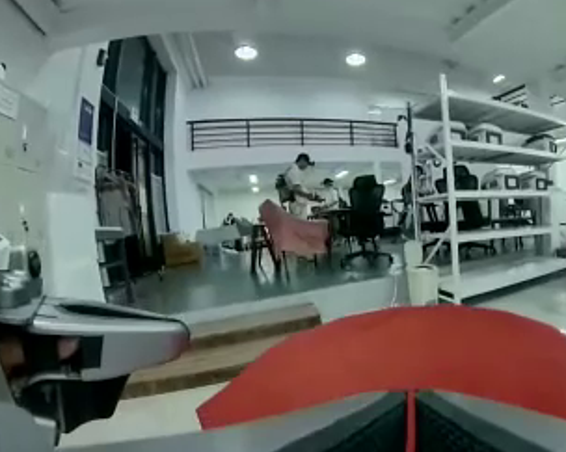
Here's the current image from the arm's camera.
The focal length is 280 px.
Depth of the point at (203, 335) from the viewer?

191 centimetres

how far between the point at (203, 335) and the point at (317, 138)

604 centimetres

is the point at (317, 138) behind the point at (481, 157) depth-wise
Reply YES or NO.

YES

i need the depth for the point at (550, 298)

158 centimetres

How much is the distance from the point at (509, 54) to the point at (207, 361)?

427 centimetres

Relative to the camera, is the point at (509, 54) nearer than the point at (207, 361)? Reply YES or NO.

NO

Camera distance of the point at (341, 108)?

707 centimetres

